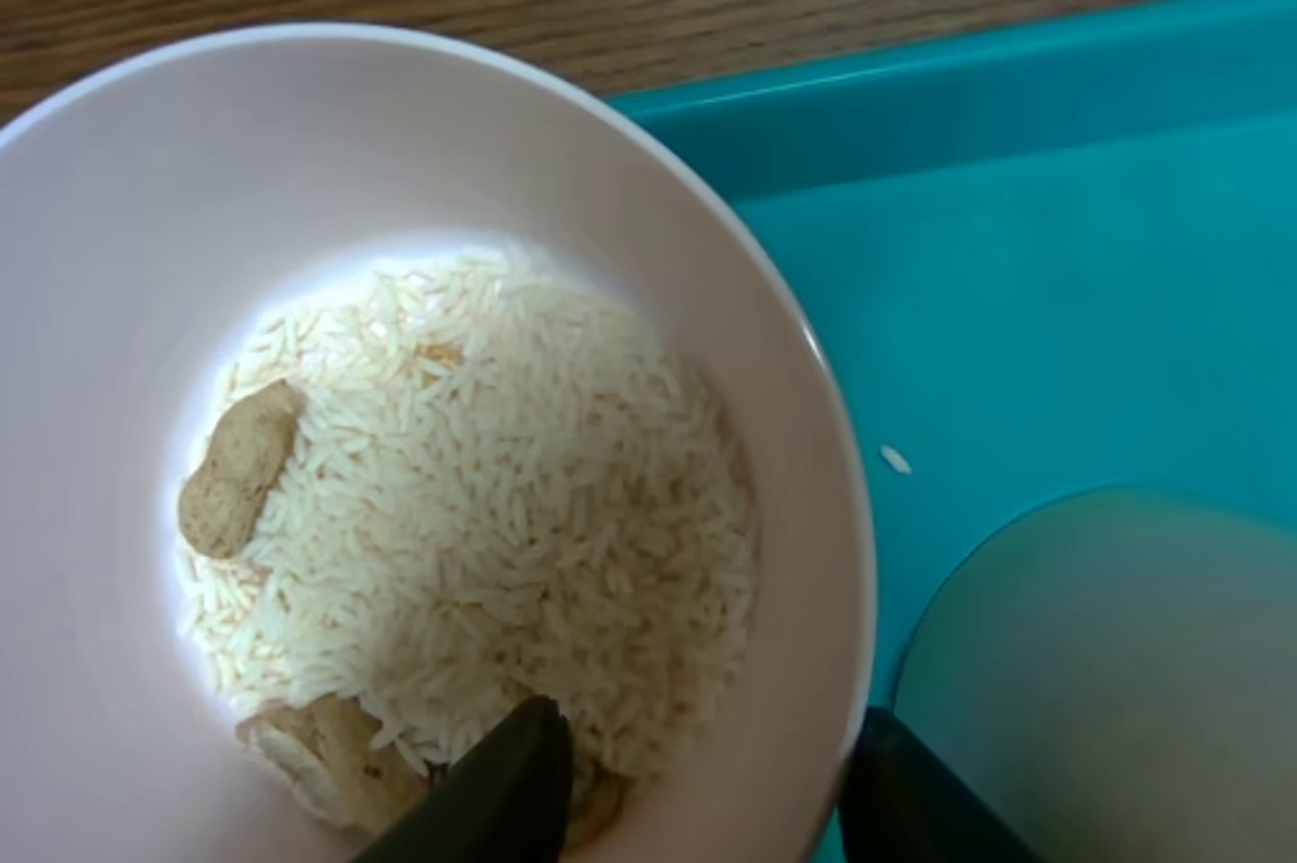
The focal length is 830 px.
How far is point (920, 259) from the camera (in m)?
0.13
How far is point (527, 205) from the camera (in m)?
0.11
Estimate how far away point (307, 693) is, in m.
0.12
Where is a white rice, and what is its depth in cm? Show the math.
Location: (496, 557)
Edges: (420, 757), (545, 272)
Span in the image = sqrt((545 - 420)**2 + (757 - 272)**2) = 501 px
Real span ~ 7.2 cm
Depth = focal length * real span / span in the image = 830 * 7.2 / 501 = 11.9 cm
